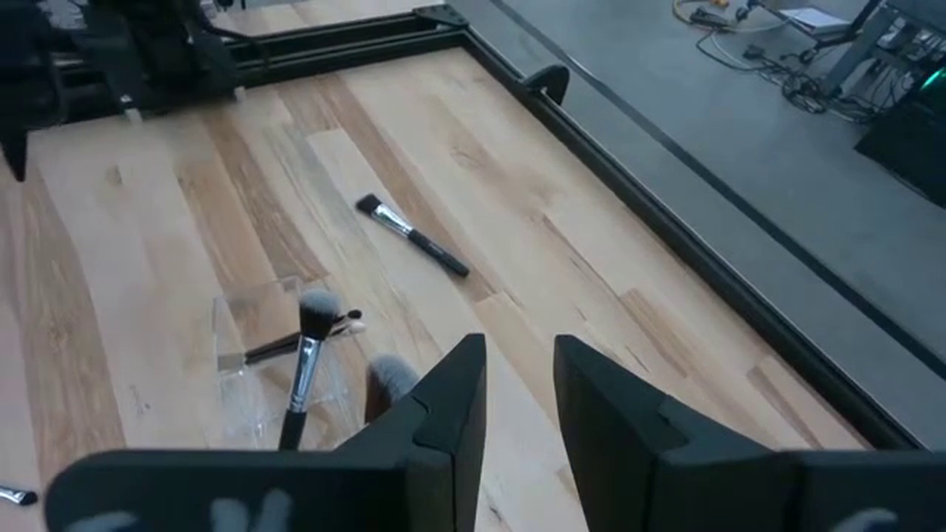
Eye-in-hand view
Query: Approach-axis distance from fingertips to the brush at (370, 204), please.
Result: Roughly 350 mm.
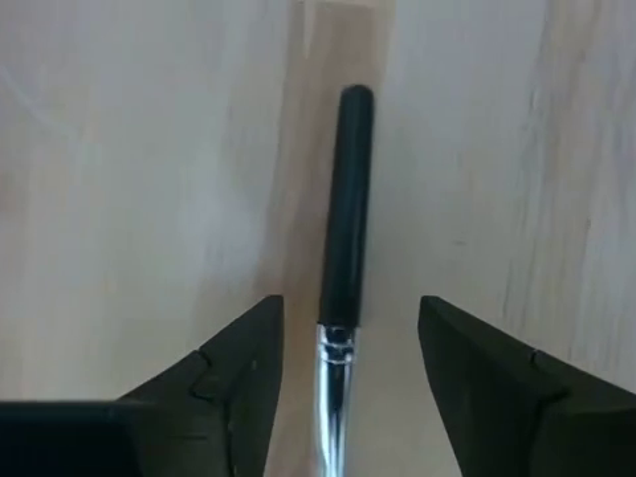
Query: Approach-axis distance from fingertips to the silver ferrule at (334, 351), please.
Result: Roughly 8 mm.
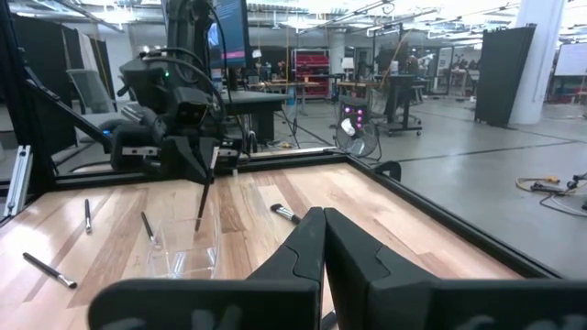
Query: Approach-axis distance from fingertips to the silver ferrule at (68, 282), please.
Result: Roughly 188 mm.
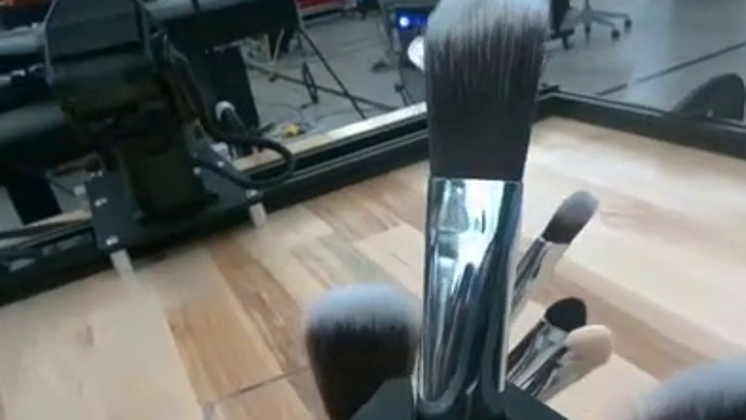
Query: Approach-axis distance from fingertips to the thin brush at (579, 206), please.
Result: Roughly 21 mm.
